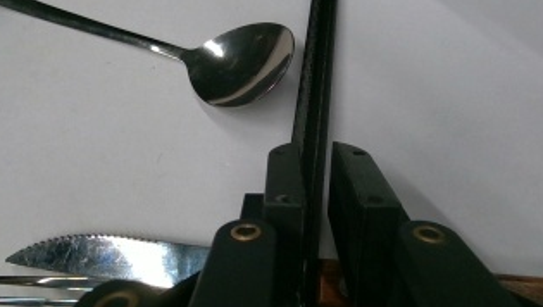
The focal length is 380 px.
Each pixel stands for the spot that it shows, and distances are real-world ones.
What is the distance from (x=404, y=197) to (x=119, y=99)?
0.376ft

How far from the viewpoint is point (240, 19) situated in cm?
15.5

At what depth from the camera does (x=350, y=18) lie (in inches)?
5.74

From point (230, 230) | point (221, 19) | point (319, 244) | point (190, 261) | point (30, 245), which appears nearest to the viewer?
point (230, 230)

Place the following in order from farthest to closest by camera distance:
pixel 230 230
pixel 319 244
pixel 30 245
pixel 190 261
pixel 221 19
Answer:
1. pixel 221 19
2. pixel 30 245
3. pixel 190 261
4. pixel 319 244
5. pixel 230 230

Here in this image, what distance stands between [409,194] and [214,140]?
0.069 meters

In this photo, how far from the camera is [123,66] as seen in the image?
15.8cm

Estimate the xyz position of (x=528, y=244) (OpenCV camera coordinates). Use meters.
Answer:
(0.075, 0.026, 0.107)

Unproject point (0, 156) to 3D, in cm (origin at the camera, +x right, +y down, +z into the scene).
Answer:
(-11.0, 0.1, 15.3)

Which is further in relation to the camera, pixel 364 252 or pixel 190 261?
pixel 190 261

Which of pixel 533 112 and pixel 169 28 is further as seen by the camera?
pixel 169 28

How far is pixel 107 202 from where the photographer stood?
136mm

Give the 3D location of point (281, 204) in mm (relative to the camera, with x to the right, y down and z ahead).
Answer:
(2, 10, 72)

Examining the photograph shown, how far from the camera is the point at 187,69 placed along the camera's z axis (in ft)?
0.487

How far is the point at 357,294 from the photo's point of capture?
0.241ft

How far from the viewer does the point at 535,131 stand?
0.118 metres

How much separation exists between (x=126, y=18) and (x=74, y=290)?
0.115m

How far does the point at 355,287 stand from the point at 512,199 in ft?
0.230

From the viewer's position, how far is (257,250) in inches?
2.49

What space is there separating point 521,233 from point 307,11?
108 mm

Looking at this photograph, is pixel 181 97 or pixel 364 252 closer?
pixel 364 252

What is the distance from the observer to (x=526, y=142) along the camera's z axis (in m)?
0.118
